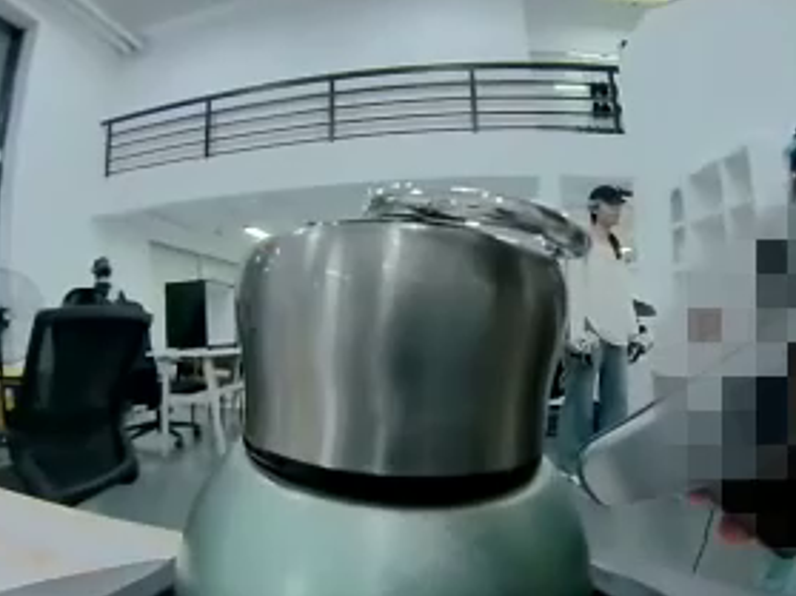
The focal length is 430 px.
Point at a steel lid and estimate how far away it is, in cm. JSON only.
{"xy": [400, 337], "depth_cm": 7.9}
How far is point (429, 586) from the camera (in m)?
0.077
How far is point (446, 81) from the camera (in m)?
4.006
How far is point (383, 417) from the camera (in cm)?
8.1
